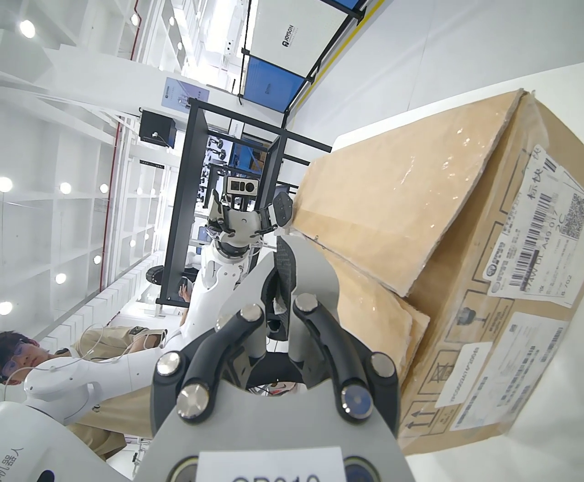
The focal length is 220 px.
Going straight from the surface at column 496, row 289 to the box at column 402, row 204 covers 0.074 m.
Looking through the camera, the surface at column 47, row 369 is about 0.394 m away.
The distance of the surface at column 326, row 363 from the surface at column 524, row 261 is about 0.148 m.
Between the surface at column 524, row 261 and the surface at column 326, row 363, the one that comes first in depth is the surface at column 326, row 363.
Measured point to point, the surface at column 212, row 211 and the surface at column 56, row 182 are 4.658 m apart.
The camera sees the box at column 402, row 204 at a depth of 0.147 m.
